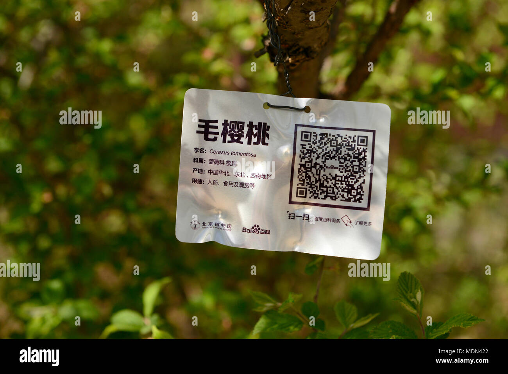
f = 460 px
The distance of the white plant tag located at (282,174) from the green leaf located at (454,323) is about one hundred twenty-nine millimetres.
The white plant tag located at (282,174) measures one hundred twenty-five millimetres across.
